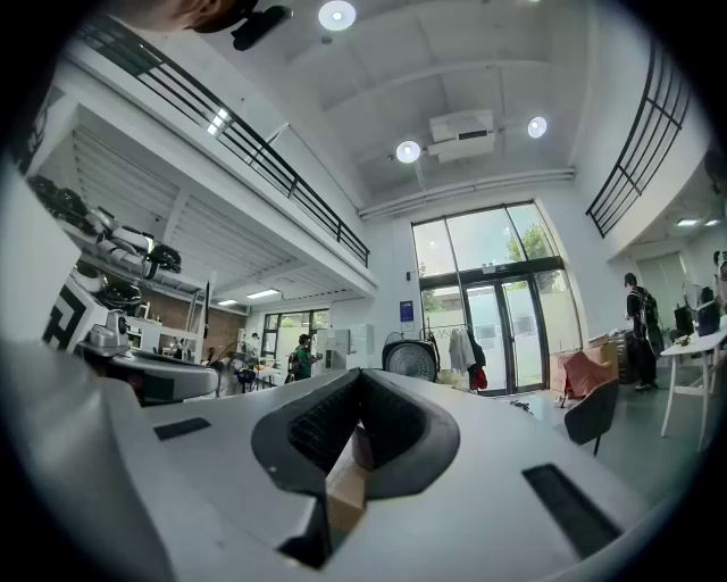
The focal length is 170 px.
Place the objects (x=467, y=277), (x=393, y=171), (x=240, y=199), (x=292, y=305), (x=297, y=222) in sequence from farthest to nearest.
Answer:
(x=292, y=305), (x=393, y=171), (x=467, y=277), (x=297, y=222), (x=240, y=199)

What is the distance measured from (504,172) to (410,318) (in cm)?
454.6

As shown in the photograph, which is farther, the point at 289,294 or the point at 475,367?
the point at 289,294

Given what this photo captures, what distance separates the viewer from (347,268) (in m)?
3.060

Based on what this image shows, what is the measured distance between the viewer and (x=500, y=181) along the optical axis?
10.233 feet

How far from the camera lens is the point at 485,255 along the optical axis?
3.430 meters

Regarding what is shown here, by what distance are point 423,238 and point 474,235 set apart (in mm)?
1287

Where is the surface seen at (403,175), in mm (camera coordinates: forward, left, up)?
(4289, -1162, 3185)

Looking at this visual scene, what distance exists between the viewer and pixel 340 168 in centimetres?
374.0

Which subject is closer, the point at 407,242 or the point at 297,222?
the point at 297,222

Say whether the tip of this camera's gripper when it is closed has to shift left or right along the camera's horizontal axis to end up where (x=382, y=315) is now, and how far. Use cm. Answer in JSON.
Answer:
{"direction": "right", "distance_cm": 45.3}

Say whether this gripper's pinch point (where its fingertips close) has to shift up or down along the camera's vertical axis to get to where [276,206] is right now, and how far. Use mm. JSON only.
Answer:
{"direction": "up", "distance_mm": 984}

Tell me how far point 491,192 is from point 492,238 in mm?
1250

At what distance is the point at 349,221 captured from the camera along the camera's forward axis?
4091mm

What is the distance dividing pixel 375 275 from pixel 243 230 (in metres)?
3.028

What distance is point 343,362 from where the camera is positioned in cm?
347.8

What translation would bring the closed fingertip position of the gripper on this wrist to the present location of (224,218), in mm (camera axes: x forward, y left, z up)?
(1713, 1821, 971)

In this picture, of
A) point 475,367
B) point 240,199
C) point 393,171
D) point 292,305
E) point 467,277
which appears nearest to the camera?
point 240,199

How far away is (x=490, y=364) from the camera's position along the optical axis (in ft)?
9.090

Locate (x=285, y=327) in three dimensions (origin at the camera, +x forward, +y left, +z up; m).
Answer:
(5.560, 2.655, -1.372)

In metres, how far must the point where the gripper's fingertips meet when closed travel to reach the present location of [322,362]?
4.034

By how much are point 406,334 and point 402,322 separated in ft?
0.918

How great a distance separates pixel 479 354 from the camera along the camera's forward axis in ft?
8.478

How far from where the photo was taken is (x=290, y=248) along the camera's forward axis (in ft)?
6.831

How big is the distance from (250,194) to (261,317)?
5702mm

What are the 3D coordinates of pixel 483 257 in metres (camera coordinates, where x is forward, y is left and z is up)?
(3.441, -2.765, 0.705)

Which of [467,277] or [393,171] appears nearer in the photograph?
[467,277]
